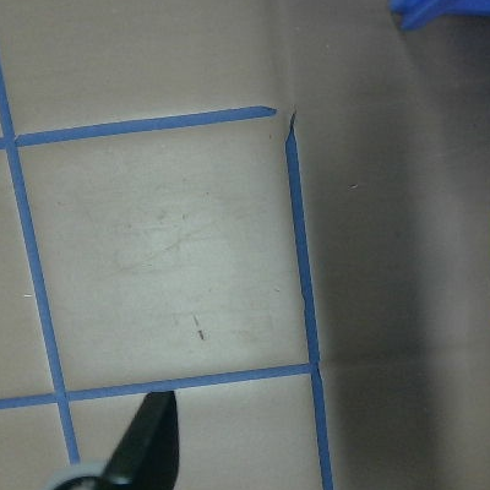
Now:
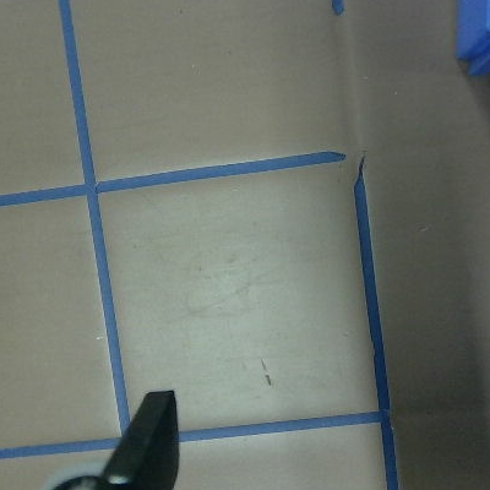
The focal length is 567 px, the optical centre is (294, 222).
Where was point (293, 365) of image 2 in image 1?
[225, 320]
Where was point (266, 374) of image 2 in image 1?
[198, 329]
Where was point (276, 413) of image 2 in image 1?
[209, 366]
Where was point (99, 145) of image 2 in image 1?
[17, 96]
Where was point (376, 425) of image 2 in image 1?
[306, 376]
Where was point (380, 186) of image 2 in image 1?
[312, 142]
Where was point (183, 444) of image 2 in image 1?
[117, 397]
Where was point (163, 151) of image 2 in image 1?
[86, 103]
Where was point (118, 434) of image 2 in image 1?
[51, 390]
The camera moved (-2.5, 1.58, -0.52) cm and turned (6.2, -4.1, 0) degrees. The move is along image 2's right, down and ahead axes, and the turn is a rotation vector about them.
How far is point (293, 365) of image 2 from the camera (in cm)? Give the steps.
Same point in image 1: (225, 320)
Lens distortion: small
Corrected for the turn = (225, 320) rotated by (-6.2, 4.1, 0) degrees = (265, 384)
Disparity in x = 265 - 293 = -28 px
Pixels from centre = 265 - 294 = -29 px
Depth = (focal length * move right - pixels from centre * move ahead) / disparity = (567 * (-2.5) - (-29) * (-0.52)) / (-28) = (-1417.5 - 15.08) / (-28) = -1432.58 / (-28) = 51.2 cm
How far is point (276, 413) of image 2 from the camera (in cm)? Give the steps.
Same point in image 1: (209, 366)
Lens distortion: small
Corrected for the turn = (209, 366) rotated by (-6.2, 4.1, 0) degrees = (248, 432)
Disparity in x = 248 - 276 = -28 px
Pixels from centre = 248 - 294 = -46 px
Depth = (focal length * move right - pixels from centre * move ahead) / disparity = (567 * (-2.5) - (-46) * (-0.52)) / (-28) = (-1417.5 - 23.92) / (-28) = -1441.42 / (-28) = 51.5 cm
